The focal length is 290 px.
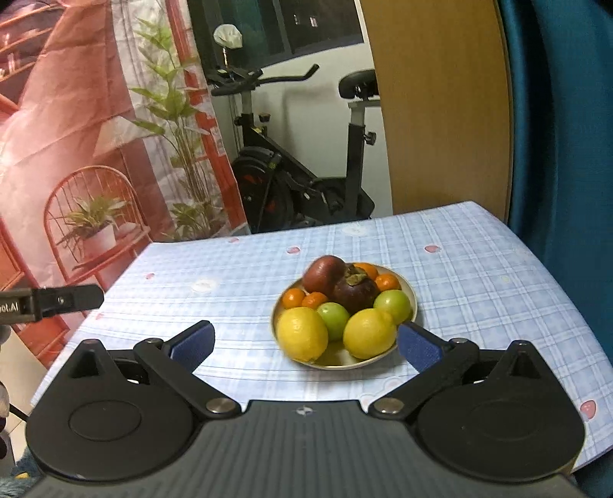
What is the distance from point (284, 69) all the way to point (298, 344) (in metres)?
1.467

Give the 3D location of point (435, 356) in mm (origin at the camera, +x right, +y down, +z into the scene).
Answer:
(46, 37, 89)

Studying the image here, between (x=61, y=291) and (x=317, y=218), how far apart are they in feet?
4.141

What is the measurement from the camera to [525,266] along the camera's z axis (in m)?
0.378

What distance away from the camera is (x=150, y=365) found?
0.069 meters

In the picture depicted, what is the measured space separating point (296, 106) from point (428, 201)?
103.4cm

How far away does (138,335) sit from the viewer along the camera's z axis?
1.465 feet

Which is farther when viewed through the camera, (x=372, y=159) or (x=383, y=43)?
(x=372, y=159)

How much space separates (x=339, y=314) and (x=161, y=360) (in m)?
0.277

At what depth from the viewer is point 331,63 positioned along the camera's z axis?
115.0cm

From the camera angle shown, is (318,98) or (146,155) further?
(318,98)

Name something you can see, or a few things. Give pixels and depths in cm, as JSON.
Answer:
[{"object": "beige plate", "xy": [415, 302], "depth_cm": 34.9}, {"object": "blue checked tablecloth", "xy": [479, 276], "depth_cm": 39.3}, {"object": "red fruit", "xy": [323, 270], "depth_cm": 39.8}, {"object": "dark mangosteen", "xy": [356, 290], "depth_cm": 35.3}, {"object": "red plant backdrop", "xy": [95, 153], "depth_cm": 80.8}]

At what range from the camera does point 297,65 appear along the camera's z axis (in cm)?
124.3

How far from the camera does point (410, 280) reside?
1.399 ft

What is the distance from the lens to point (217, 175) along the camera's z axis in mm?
1292

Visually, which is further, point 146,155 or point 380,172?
point 380,172

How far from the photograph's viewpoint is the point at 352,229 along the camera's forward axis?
0.598 metres

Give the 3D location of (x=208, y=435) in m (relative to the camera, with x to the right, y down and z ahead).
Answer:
(-0.019, 0.036, 0.046)
